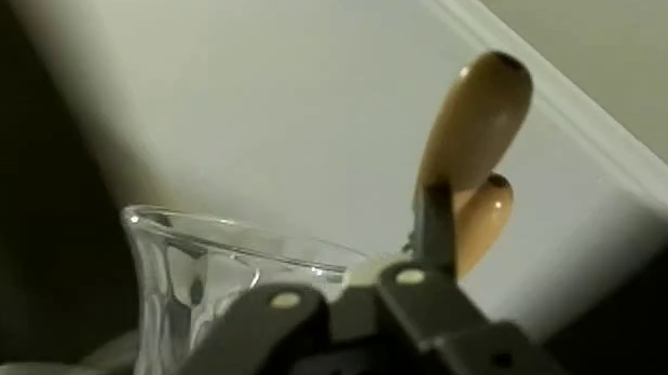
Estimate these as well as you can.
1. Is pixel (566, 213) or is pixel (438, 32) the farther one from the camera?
pixel (438, 32)
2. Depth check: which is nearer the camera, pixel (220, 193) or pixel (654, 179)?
pixel (220, 193)
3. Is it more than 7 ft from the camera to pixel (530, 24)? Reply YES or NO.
NO
